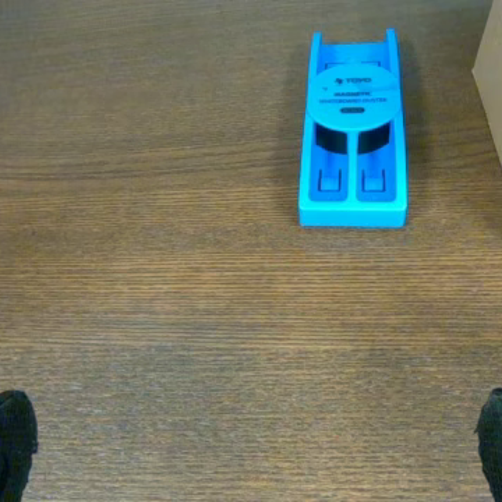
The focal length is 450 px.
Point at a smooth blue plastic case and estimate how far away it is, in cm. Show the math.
Pixel: (354, 176)
Opposite edges: (304, 128), (403, 128)
Span in pixels = 403 - 304 = 99 px
Actual span: about 5.1 cm
Distance = focal length * actual span / span in pixels = 450 * 5.1 / 99 = 23.2 cm
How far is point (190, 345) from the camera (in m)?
0.215
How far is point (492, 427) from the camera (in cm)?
9.1
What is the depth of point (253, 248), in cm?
23.8
